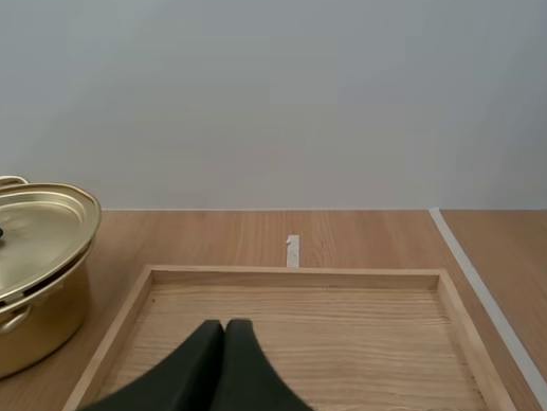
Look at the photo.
More than 20 cm between the camera and the surface at (x=156, y=317)?
Yes
how far away is the surface at (x=108, y=282) from the camera in this shot
About 38.0 cm.
Estimate the distance between the camera and the surface at (x=281, y=249).
It's roughly 41.8 cm from the lens.
